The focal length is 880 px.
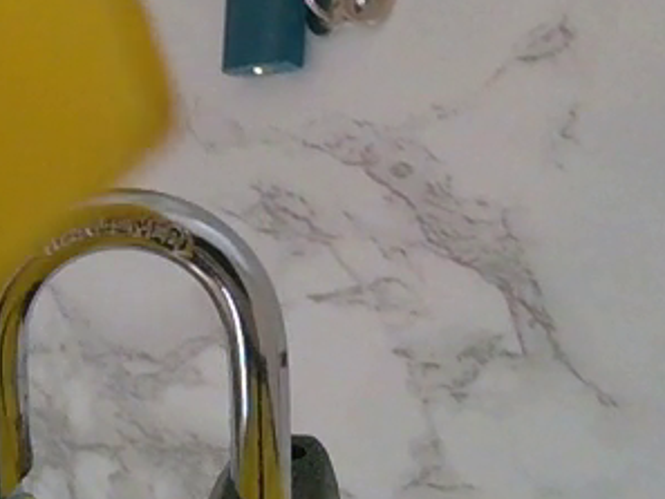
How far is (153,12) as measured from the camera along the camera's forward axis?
0.271m

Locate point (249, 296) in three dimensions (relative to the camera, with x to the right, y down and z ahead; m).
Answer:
(-0.008, 0.004, 0.080)

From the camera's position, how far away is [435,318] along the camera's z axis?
210mm

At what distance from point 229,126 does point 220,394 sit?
3.00 inches

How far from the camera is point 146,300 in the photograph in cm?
26.6

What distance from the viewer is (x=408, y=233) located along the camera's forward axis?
0.215 metres

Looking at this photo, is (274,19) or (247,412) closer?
(247,412)

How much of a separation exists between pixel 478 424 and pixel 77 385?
140 millimetres

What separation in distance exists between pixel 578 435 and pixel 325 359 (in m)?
0.066

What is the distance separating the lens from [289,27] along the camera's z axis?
23.0 centimetres

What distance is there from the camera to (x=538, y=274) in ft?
0.644

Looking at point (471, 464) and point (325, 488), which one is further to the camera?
point (471, 464)

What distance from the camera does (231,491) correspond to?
8.4 cm

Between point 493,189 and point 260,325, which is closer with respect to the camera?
point 260,325

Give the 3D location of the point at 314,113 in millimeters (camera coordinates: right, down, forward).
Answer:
(-5, -36, 233)

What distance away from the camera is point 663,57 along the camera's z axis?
183 millimetres
